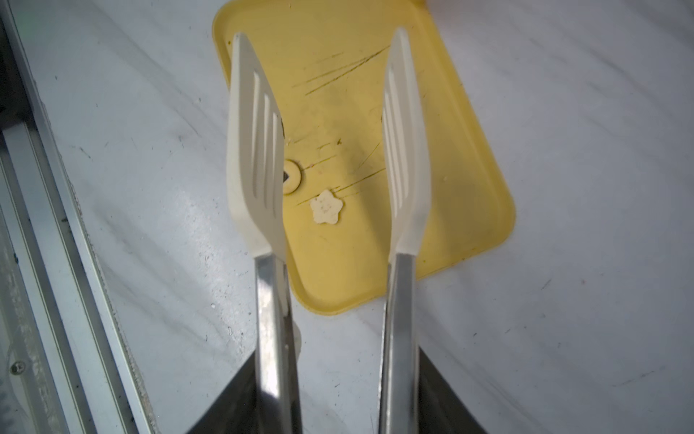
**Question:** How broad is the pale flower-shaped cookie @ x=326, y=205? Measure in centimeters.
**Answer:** 3.0 cm

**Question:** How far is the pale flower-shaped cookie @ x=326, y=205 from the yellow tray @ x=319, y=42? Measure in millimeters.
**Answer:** 164 mm

